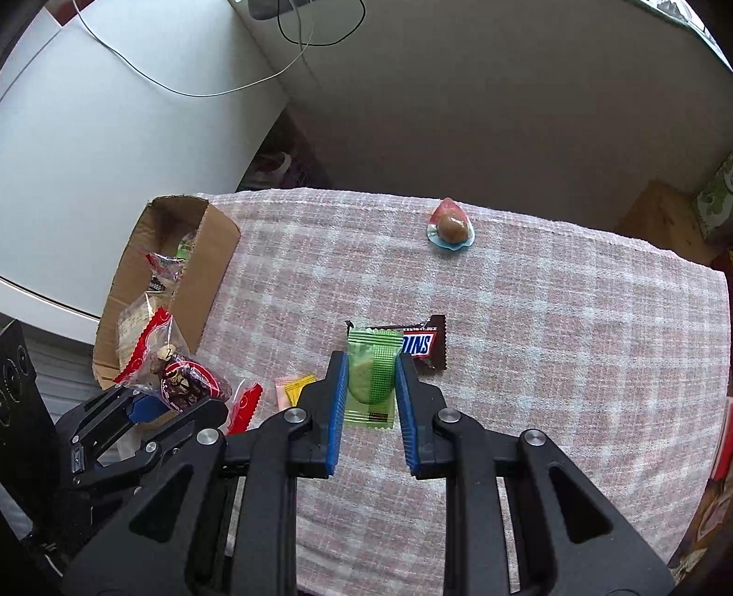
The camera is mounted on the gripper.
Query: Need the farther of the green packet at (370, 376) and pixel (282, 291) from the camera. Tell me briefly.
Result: Pixel (282, 291) is farther.
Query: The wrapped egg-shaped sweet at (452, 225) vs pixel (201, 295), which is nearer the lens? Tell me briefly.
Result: The wrapped egg-shaped sweet at (452, 225) is nearer the lens.
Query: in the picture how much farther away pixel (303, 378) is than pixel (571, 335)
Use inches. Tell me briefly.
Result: My estimate is 1.9 in.
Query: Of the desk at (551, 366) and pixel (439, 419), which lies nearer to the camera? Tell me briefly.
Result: Pixel (439, 419), I think.
